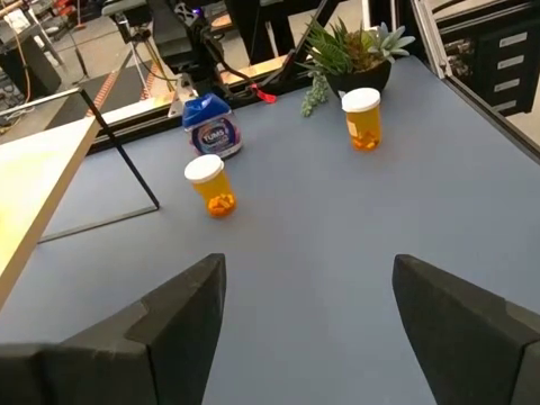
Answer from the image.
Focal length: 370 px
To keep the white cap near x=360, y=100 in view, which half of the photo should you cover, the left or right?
left
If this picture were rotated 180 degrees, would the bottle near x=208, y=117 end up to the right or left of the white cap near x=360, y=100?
right
